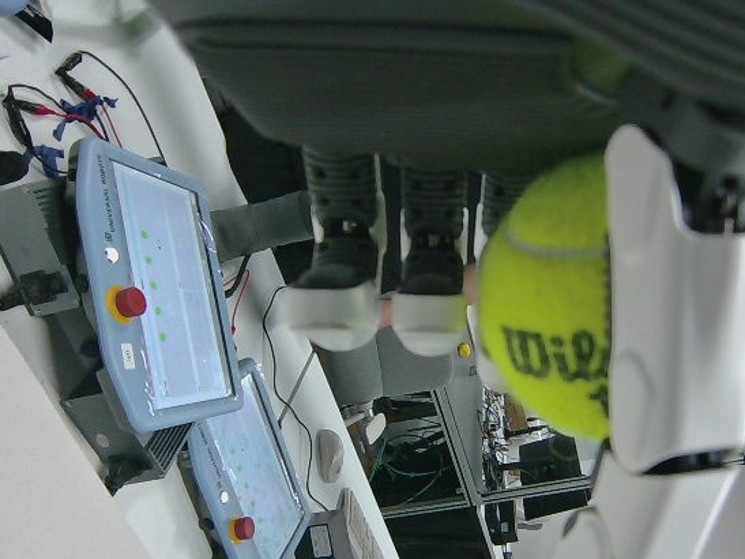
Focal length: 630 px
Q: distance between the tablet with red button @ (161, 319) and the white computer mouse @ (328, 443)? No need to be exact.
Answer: about 64 cm
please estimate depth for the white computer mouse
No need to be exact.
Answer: about 127 cm
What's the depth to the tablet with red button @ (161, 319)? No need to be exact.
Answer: about 68 cm
